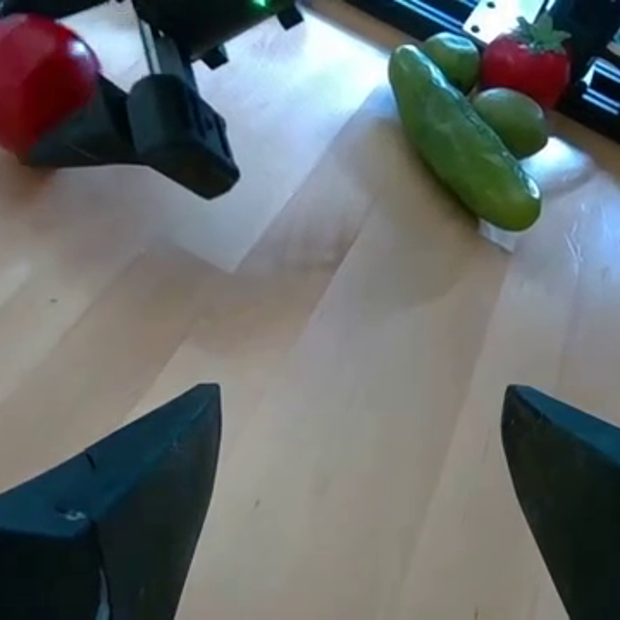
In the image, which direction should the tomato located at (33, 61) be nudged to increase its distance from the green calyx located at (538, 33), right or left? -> Left.
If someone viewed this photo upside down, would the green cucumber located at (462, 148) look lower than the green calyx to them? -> No.
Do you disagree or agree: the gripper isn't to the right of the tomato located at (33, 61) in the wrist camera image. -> Disagree.
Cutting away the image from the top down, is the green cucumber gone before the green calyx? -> No.
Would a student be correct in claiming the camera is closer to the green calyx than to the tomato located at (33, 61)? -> No.
